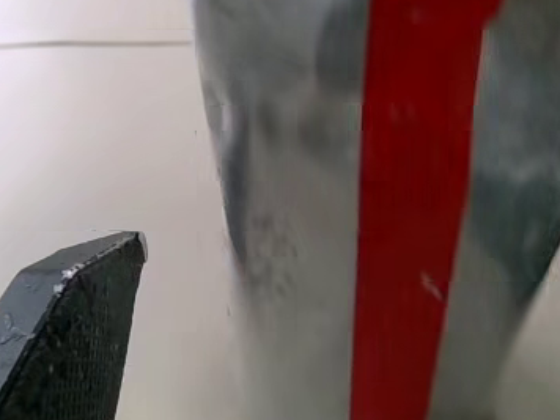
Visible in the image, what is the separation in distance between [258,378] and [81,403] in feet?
0.098

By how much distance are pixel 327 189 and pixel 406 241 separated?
1.2 centimetres

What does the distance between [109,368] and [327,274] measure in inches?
1.21

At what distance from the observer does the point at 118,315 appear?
83mm

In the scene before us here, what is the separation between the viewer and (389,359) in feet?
0.265

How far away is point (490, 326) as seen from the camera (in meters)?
0.083

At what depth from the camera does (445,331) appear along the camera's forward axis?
80mm

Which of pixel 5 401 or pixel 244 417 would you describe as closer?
pixel 5 401

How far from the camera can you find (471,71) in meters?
0.063

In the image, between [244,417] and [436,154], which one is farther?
[244,417]

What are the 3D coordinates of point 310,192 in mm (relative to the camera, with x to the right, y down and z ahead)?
(3, -2, 69)

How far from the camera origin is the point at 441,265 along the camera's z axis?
0.075 meters

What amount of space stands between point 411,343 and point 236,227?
0.089 feet

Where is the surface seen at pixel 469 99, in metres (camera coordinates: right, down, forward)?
(0.020, -0.012, 0.065)

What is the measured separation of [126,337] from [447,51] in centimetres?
5.6

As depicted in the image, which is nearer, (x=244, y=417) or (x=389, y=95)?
(x=389, y=95)

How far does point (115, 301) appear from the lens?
0.083 metres

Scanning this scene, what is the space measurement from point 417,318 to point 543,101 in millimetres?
30

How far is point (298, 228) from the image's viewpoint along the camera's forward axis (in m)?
0.072

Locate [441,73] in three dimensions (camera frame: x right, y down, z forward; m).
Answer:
(0.016, -0.014, 0.062)

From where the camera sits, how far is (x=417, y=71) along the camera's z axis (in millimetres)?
62
